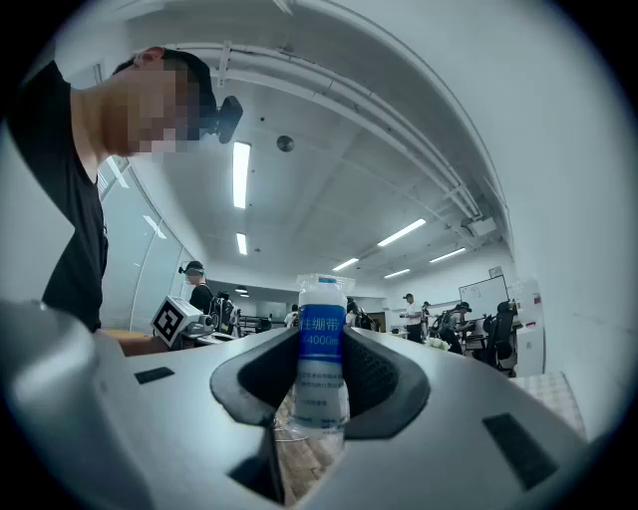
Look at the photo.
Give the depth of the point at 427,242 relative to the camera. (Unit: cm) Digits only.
453.5
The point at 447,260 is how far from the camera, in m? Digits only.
4.774
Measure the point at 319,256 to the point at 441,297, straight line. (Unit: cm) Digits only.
513.2
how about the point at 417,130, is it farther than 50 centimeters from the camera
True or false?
True.
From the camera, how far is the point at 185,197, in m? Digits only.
2.943
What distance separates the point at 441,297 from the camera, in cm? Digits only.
474.3
